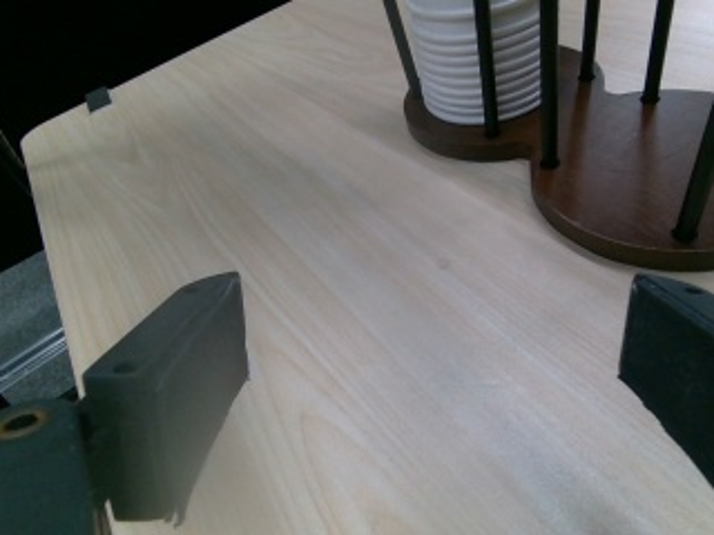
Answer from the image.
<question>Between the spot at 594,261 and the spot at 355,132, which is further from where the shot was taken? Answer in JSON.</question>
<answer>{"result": "spot at 355,132"}</answer>
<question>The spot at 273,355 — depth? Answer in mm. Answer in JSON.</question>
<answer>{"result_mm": 194}</answer>
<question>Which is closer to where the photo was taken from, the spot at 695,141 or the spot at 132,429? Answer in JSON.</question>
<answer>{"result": "spot at 132,429"}</answer>
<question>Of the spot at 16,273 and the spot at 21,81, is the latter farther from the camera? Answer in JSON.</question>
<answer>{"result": false}</answer>
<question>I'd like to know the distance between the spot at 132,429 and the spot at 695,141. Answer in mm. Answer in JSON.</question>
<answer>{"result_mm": 225}</answer>
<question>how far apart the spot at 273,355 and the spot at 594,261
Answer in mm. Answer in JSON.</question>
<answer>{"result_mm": 130}</answer>
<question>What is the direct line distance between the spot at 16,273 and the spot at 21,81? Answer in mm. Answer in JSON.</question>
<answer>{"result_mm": 755}</answer>
